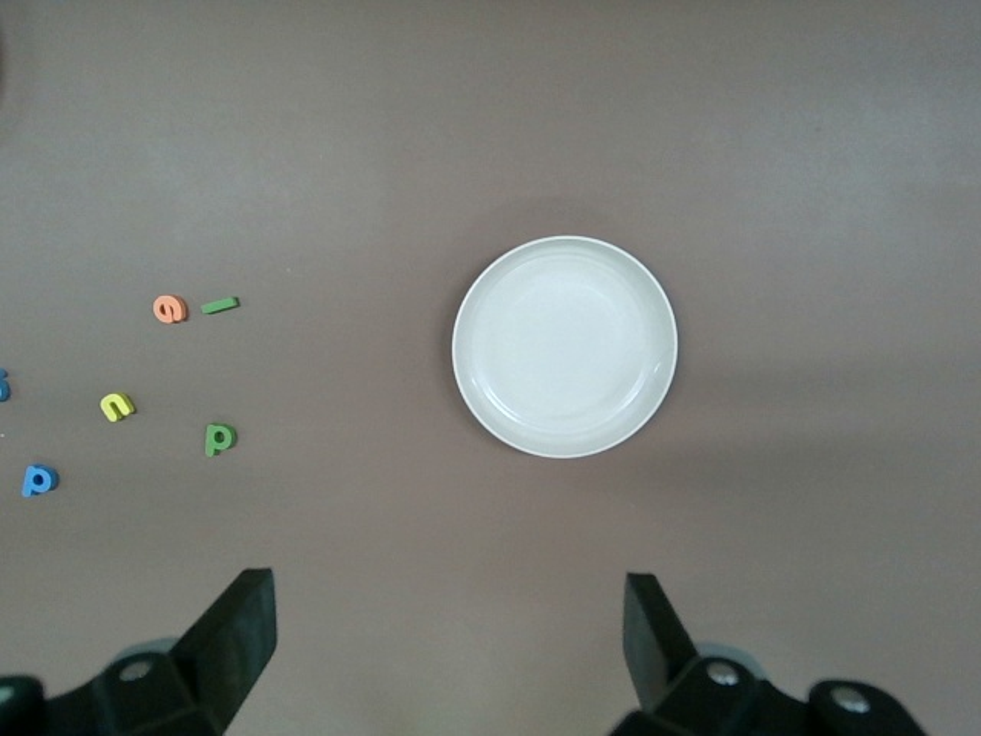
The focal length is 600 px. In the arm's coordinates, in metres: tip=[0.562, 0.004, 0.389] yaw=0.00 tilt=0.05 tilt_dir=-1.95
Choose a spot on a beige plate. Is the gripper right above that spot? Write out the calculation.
Beige plate: at (563, 345)
Going straight down, the gripper lands at: (486, 366)
Gap right in the picture ≈ 0.070 m
Gap up in the picture ≈ 0.017 m
Picture right, in the arm's axes = (cos(yaw), sin(yaw)) = (cos(0.00), sin(0.00)) = (1.000, 0.000)
Picture up, in the arm's axes = (-sin(yaw), cos(yaw)) = (0.000, 1.000)
Move = gap right × picture right + gap up × picture up = 0.070 × (1.000, 0.000) + 0.017 × (0.000, 1.000) = (0.070, 0.017) m
New position = tip + move = (0.562, 0.004) + (0.070, 0.017) = (0.632, 0.021) m
Length of the move = √(0.070² + 0.017²) = 0.072 m
Lined up (within 0.02 m)? 0.072 ≥ 0.02, so no
